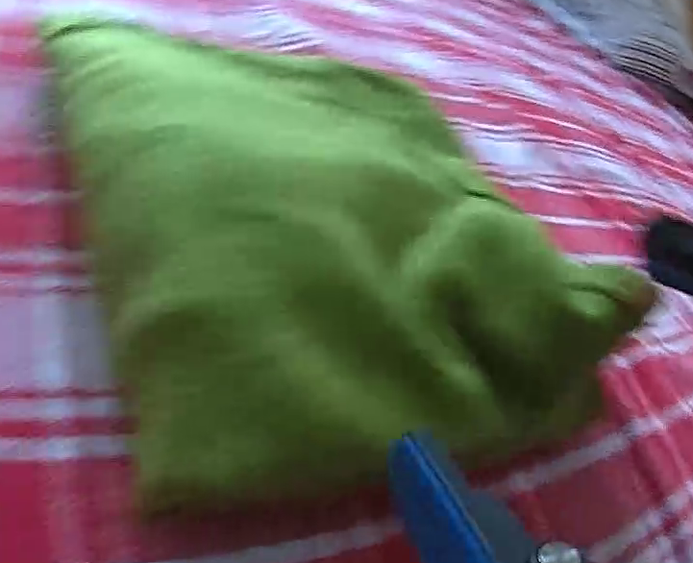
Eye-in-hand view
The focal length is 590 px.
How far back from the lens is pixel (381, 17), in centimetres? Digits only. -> 70.2
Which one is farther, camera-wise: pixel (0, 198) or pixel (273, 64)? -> pixel (273, 64)
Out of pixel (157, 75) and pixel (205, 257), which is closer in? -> pixel (205, 257)
